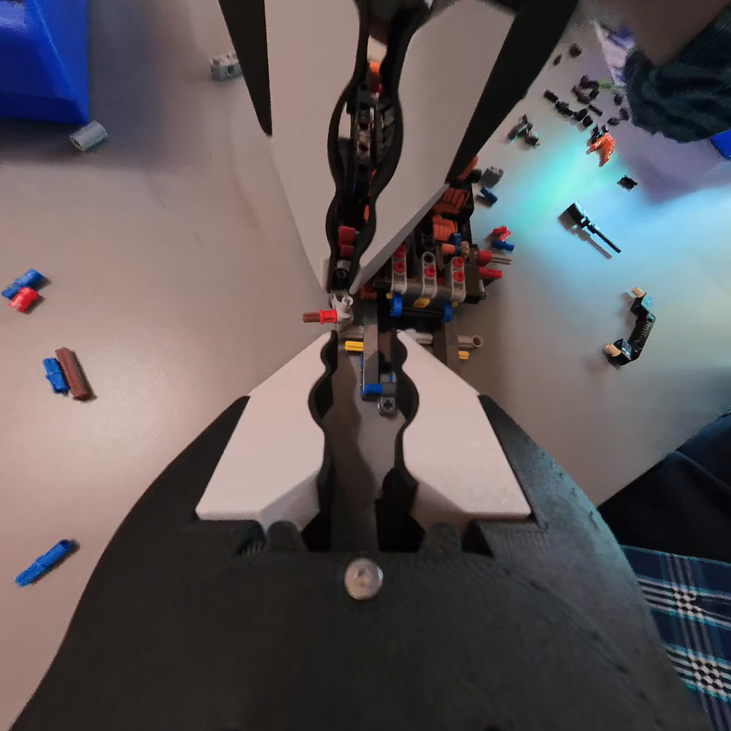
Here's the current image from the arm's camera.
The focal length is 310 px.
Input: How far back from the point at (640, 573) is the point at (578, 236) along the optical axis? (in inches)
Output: 5
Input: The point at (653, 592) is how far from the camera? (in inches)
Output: 5
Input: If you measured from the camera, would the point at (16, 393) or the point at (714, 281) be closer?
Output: point at (16, 393)
